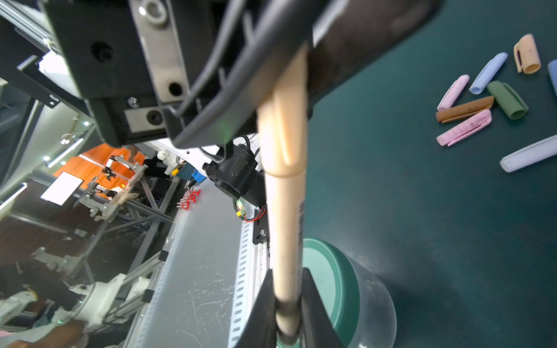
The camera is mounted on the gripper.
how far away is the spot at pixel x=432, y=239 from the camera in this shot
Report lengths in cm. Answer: From the lens, the spot at pixel x=432, y=239 is about 21.2 cm away.
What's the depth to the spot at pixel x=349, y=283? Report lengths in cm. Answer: From the lens, the spot at pixel x=349, y=283 is about 14.4 cm away.
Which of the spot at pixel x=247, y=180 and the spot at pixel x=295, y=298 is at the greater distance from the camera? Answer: Between the spot at pixel x=247, y=180 and the spot at pixel x=295, y=298, the one lying at greater depth is the spot at pixel x=247, y=180.
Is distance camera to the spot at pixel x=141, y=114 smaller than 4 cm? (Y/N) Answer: N
